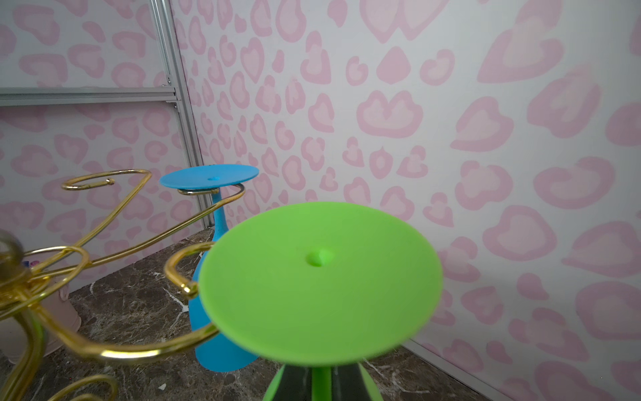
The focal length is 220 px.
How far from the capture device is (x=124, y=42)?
53.5 cm

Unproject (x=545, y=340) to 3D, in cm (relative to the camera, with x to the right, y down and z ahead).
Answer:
(31.0, 17.8, 30.5)

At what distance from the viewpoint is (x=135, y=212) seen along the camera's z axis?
64.0 centimetres

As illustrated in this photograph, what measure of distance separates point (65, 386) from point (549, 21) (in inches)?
30.75

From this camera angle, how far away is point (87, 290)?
0.522m

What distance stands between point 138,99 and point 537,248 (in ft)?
2.718

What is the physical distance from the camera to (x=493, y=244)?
1.013ft

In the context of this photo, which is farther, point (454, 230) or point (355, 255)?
point (454, 230)

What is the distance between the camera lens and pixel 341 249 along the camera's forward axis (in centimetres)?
7.5

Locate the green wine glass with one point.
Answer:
[321, 281]

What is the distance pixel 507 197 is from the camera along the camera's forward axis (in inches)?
11.22

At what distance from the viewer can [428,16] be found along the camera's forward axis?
280 mm

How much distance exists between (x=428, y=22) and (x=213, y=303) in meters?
0.365

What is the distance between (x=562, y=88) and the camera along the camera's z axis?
0.758ft

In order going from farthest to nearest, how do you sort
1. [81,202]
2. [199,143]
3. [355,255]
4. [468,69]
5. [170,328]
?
[199,143] → [81,202] → [170,328] → [468,69] → [355,255]

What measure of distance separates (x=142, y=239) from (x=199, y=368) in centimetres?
77.1

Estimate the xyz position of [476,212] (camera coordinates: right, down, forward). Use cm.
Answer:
(21.9, 1.4, 31.0)

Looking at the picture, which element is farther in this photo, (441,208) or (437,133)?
(441,208)
